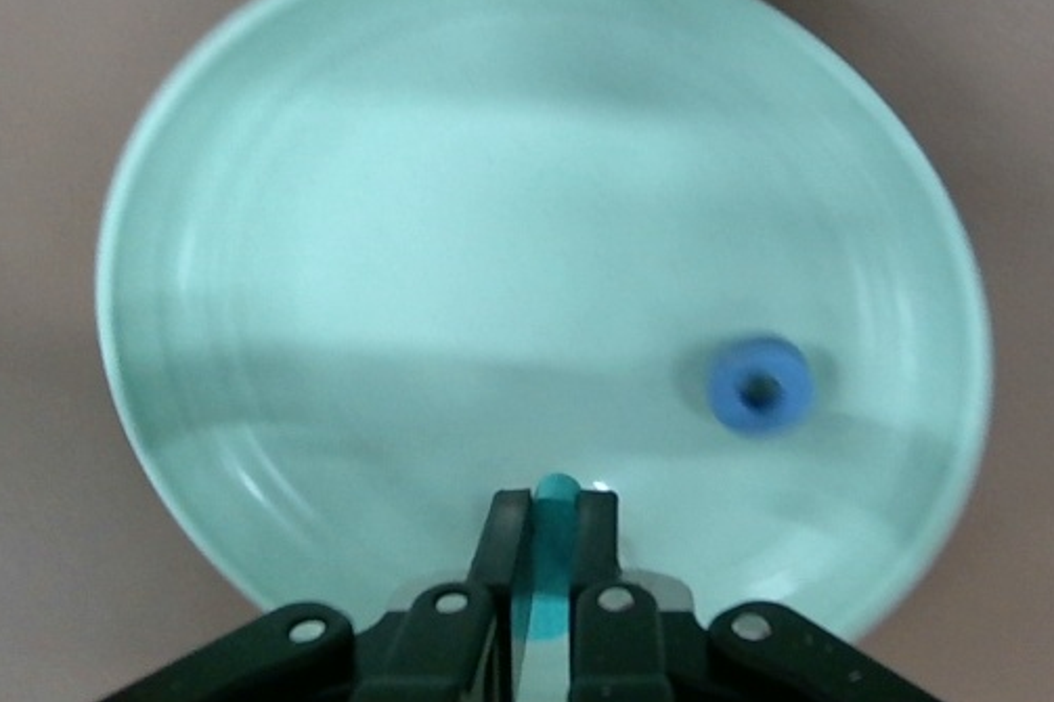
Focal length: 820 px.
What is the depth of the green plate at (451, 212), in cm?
17.5
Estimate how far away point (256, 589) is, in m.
0.209
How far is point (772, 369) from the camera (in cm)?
19.0
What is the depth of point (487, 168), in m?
0.184
